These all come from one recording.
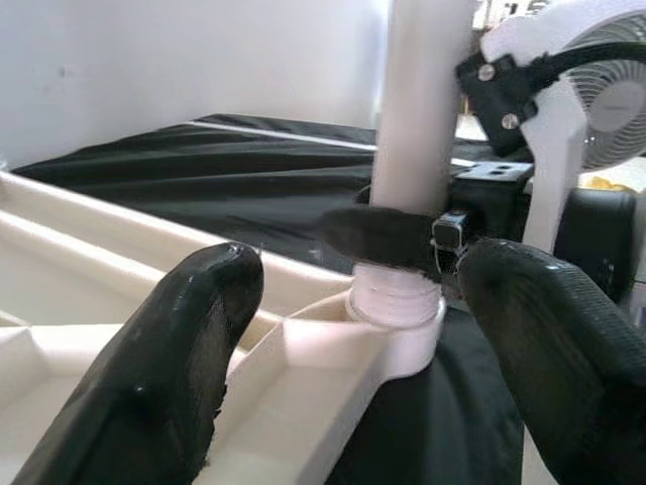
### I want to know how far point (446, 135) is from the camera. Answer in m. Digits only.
0.175

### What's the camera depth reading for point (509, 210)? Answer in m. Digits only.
0.155

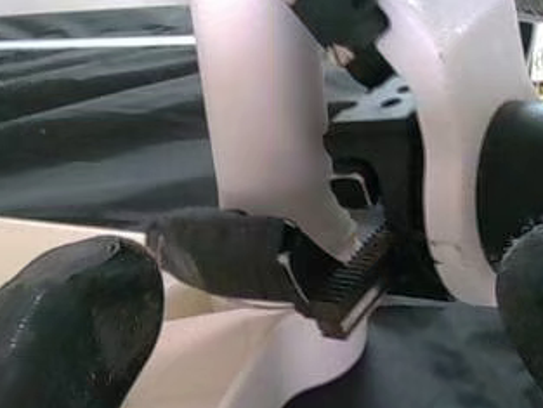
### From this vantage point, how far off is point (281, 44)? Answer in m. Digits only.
0.202

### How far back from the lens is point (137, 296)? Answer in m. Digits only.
0.089

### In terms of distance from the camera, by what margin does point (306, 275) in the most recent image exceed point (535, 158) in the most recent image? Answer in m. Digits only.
0.026

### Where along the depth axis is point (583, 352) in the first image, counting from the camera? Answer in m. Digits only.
0.061

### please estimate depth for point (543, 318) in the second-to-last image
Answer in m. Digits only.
0.068

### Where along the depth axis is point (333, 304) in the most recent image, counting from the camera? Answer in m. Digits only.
0.185

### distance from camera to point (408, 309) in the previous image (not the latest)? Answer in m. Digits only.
0.215

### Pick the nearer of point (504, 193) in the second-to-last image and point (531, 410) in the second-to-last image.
point (531, 410) in the second-to-last image

